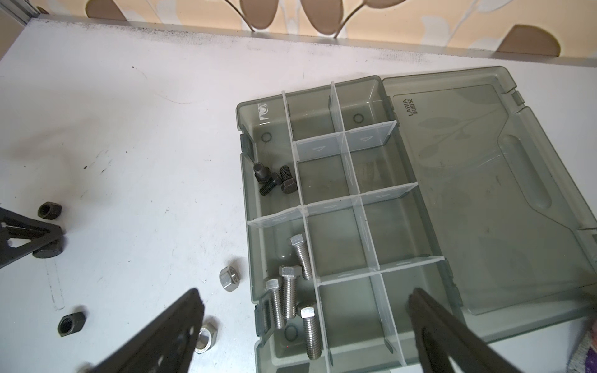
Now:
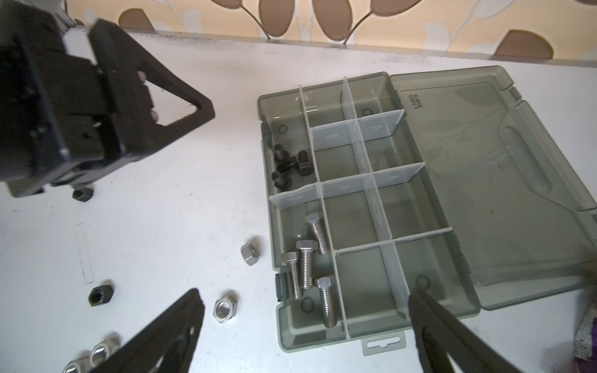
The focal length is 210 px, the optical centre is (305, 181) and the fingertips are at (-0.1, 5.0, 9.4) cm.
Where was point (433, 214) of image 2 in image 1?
[425, 234]
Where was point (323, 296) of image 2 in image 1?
[307, 326]
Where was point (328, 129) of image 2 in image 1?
[313, 142]
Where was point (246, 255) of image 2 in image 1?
[225, 282]
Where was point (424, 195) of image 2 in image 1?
[415, 212]
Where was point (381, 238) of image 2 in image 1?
[369, 263]
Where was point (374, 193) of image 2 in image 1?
[362, 217]
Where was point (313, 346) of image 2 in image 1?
out of view
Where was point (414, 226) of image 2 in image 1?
[405, 246]
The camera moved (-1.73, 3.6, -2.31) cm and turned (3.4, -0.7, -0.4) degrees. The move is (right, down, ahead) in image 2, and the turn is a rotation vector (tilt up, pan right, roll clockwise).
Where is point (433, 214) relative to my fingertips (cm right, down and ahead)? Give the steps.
In image 1: (425, 234)
Lens distortion: small
With the camera's turn undone = (425, 234) rotated by (-3.4, 0.7, 0.4) degrees = (430, 249)
Shift in y = 249 - 214 = 35 px
Pixels from centre = 249 - 181 = 68 px
Depth = (focal length * move down - pixels from centre * move ahead) / shift = (210 * 3.6 - 68 * (-2.31)) / 35 = (756 - (-157.08)) / 35 = 913.08 / 35 = 26.1 cm
Right of the camera ~ 15.9 cm
Down from the camera ~ 3.8 cm
Offset = (right, down, depth) - fingertips = (15.9, 3.8, 26.1) - (-0.1, 5.0, 9.4) = (16.0, -1.2, 16.7) cm
Is that point where the fingertips would close? no
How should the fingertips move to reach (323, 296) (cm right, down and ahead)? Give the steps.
In image 1: (307, 326)
Lens distortion: small
With the camera's turn undone = (307, 326) rotated by (-3.4, 0.7, 0.4) degrees = (309, 345)
Shift in y = 345 - 296 = 49 px
Pixels from centre = 345 - 181 = 164 px
Depth = (focal length * move down - pixels from centre * move ahead) / shift = (210 * 3.6 - 164 * (-2.31)) / 49 = (756 - (-378.84)) / 49 = 1134.84 / 49 = 23.2 cm
Right of the camera ~ 2.0 cm
Down from the camera ~ 11.9 cm
Offset = (right, down, depth) - fingertips = (2.0, 11.9, 23.2) - (-0.1, 5.0, 9.4) = (2.1, 6.9, 13.8) cm
Is that point where the fingertips would close? no
